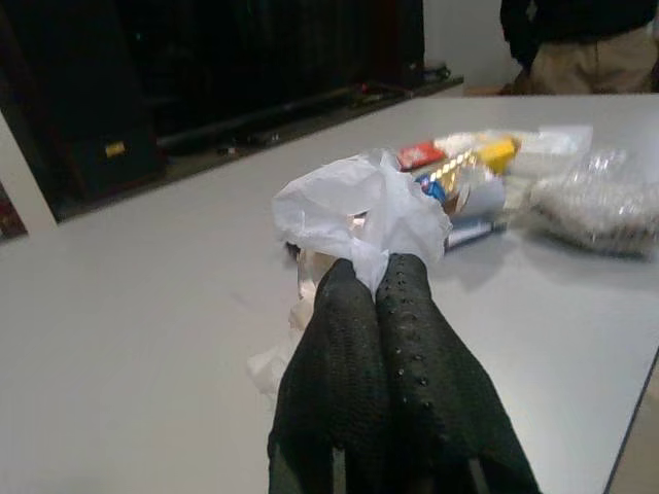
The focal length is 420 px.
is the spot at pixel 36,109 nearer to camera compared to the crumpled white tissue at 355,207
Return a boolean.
false
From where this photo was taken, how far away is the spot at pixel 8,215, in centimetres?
Its depth is about 95.6 cm.
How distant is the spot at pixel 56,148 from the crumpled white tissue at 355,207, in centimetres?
Looks like 115.6 cm.
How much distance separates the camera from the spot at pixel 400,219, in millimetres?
Close to 99 mm.
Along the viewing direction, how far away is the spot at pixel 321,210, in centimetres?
10.1 cm from the camera.
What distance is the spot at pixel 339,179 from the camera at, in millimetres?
About 101 mm from the camera.
